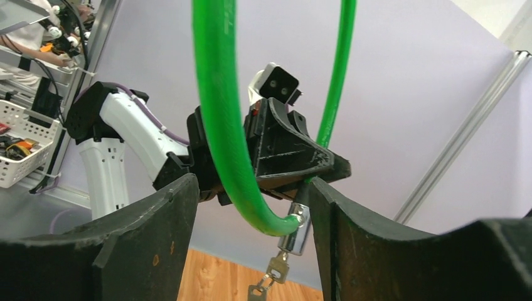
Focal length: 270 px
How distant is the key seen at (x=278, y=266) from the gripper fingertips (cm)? 10.1 centimetres
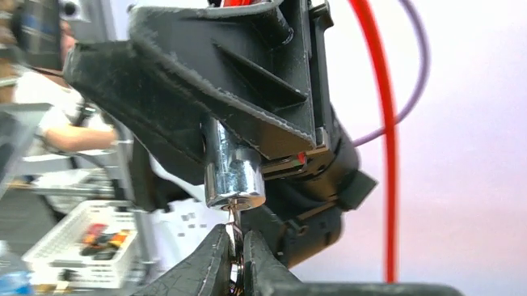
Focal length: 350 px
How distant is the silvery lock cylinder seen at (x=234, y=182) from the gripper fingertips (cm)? 2.9 centimetres
